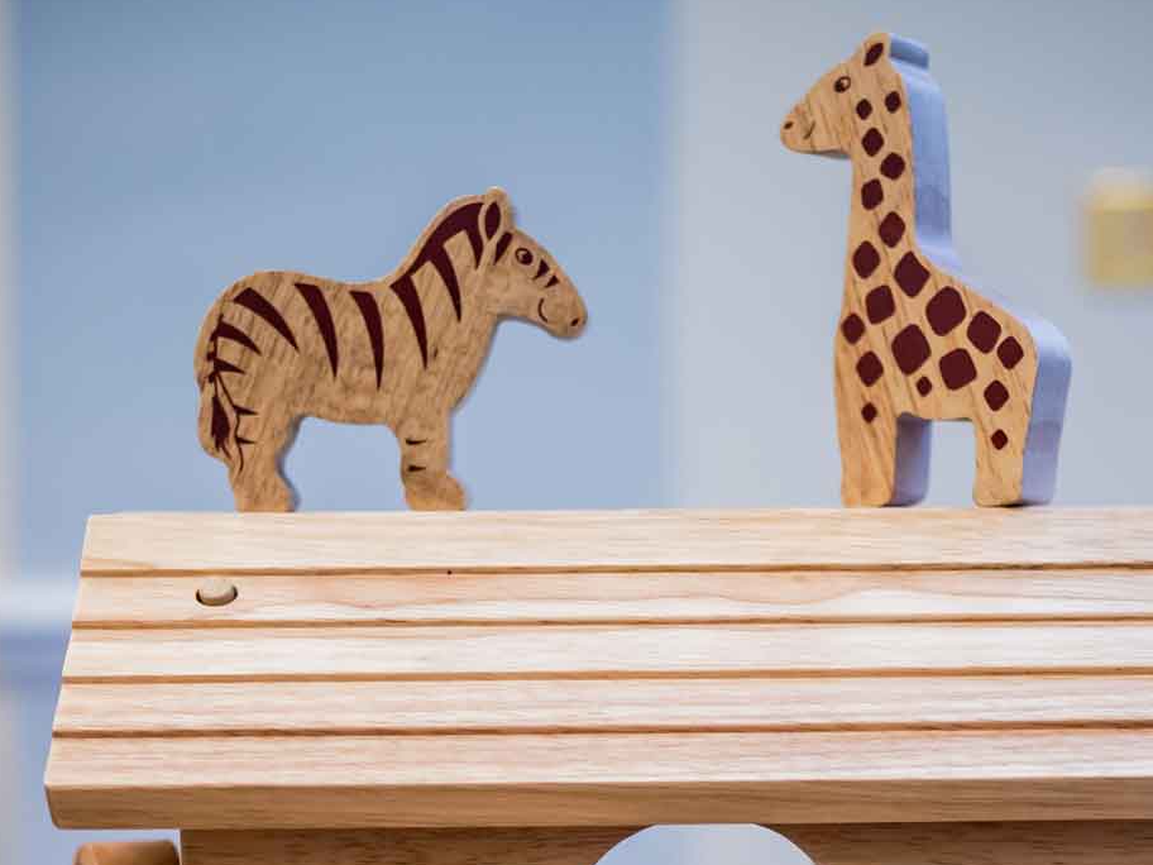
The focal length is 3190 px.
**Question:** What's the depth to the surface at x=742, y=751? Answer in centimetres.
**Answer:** approximately 54.9cm

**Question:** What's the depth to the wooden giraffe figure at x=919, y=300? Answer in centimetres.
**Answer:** approximately 60.3cm

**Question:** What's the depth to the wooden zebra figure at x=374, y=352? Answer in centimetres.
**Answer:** approximately 61.2cm

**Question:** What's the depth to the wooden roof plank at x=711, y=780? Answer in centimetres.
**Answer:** approximately 54.4cm

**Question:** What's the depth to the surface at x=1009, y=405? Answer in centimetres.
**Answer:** approximately 59.0cm

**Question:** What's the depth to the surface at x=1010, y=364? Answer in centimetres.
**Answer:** approximately 58.8cm

